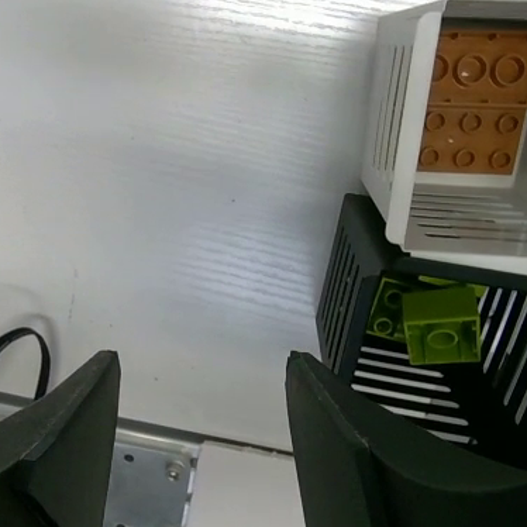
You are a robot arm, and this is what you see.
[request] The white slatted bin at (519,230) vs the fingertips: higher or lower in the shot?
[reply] higher
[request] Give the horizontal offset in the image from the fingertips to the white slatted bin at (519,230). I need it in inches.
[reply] right: 4.7 in
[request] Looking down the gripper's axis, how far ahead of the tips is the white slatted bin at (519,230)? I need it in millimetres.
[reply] 68 mm
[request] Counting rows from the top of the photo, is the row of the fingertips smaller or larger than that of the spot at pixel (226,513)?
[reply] smaller
